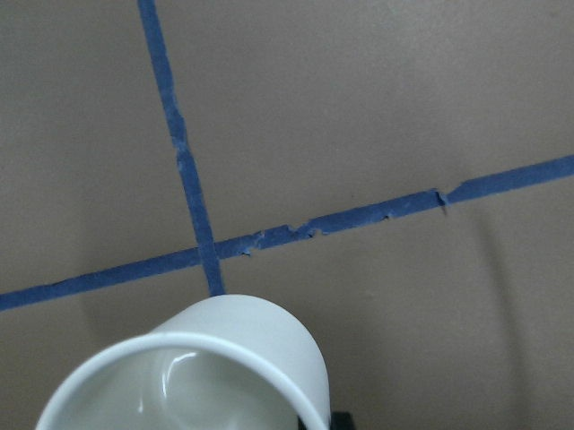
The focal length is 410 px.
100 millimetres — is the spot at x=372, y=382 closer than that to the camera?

No.

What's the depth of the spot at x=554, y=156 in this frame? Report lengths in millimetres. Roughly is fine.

Roughly 203 millimetres.

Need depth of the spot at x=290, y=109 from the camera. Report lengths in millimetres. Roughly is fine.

Roughly 222 millimetres.

